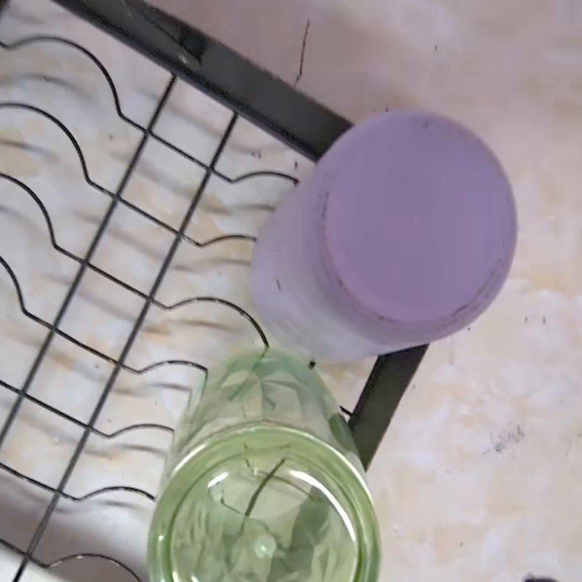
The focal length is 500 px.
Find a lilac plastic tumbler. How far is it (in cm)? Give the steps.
Location: (383, 253)
Edges: (308, 177), (470, 322)
Size in the image = sqrt((470 - 308)^2 + (322 - 177)^2) = 217 px
Physical size ≈ 6.1 cm
Depth = focal length * physical size / size in the image = 500 * 6.1 / 217 = 14.1 cm
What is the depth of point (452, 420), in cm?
30.6
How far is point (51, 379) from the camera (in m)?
0.27
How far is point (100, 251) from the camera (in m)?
0.27
